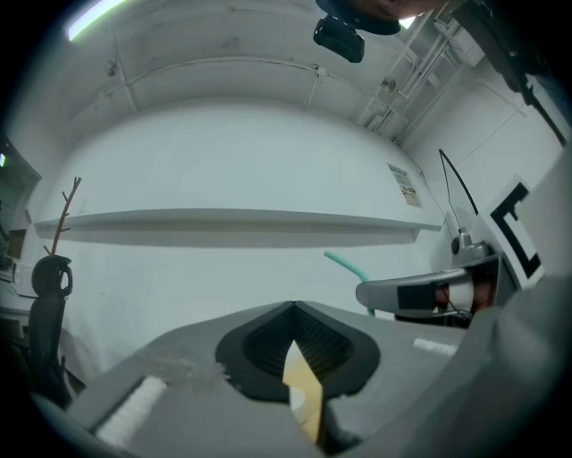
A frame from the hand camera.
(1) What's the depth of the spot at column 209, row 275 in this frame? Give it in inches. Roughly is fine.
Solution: Approximately 24 in.
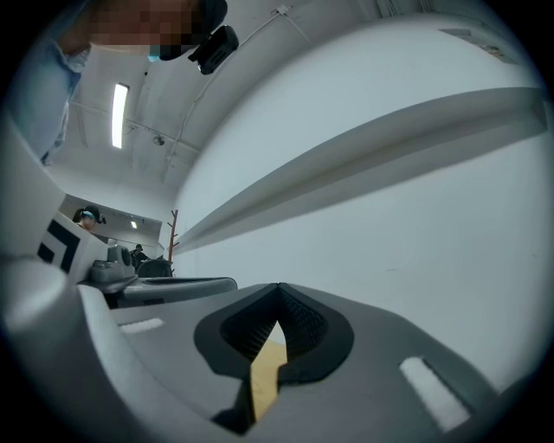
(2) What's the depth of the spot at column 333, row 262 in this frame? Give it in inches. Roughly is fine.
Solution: Approximately 16 in.
